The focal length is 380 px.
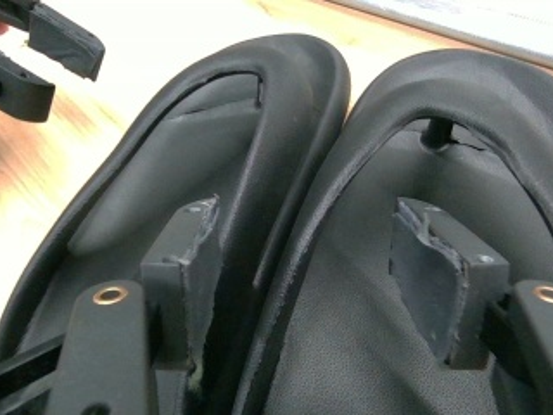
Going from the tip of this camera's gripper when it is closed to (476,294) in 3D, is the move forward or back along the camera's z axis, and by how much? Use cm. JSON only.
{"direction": "back", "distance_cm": 4.0}

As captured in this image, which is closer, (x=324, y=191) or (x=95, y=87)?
(x=324, y=191)

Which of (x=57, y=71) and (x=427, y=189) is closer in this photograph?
(x=427, y=189)

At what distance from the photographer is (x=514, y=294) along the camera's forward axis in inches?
2.62

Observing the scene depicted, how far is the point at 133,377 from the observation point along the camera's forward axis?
51 mm

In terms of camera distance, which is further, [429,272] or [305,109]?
[305,109]

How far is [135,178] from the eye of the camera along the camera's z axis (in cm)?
20.5

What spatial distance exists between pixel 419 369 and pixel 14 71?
19.8 centimetres

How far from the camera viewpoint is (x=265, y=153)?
0.475 ft

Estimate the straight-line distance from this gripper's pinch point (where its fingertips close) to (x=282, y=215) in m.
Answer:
0.035

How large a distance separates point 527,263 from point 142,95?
0.792 feet

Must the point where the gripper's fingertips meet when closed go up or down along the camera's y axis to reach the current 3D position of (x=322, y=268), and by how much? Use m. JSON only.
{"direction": "down", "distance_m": 0.020}

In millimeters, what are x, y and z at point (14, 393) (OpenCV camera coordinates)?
(-43, 30, 60)

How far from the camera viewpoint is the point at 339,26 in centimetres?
25.4

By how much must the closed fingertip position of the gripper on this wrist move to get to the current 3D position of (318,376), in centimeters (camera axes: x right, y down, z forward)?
(0.6, 5.2, 1.7)

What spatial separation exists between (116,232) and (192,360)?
127mm

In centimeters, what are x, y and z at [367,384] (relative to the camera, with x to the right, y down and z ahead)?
(3.0, 5.8, 12.2)

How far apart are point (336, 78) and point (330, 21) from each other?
8.5 cm

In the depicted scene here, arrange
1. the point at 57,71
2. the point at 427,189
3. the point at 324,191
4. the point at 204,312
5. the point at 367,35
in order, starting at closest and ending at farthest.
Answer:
the point at 204,312
the point at 324,191
the point at 427,189
the point at 367,35
the point at 57,71

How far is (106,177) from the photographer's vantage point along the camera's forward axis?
20.4cm

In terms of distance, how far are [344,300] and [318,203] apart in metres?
0.050

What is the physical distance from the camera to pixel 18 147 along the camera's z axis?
25.8 centimetres

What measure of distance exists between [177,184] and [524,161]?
14.8 centimetres

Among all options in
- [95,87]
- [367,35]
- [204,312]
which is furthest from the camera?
[95,87]

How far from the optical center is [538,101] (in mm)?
170

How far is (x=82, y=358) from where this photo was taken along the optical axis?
0.054 meters

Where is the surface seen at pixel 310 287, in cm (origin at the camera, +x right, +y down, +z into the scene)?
(1.4, 3.4, 15.9)
